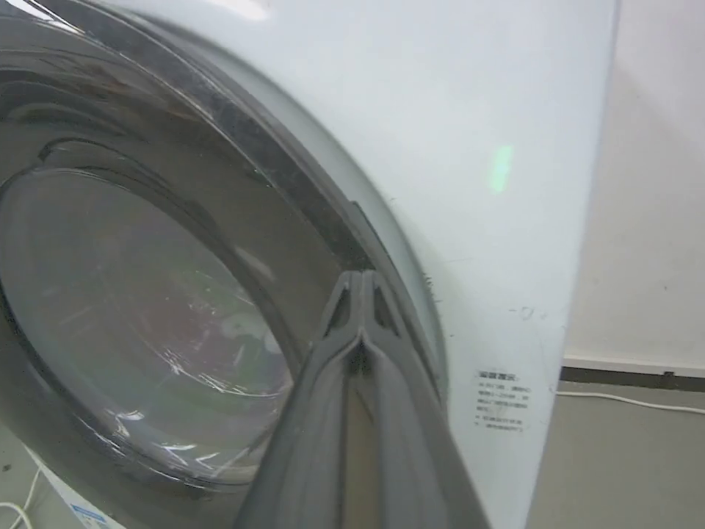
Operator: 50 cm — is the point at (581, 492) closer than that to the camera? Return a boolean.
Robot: False
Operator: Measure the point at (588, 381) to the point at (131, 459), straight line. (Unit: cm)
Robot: 88.7
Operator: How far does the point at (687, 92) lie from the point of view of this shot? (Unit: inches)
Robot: 21.4
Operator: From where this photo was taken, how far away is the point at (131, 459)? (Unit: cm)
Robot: 35.8
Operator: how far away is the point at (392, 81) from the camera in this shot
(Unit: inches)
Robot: 6.4
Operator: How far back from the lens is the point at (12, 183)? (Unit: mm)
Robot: 248
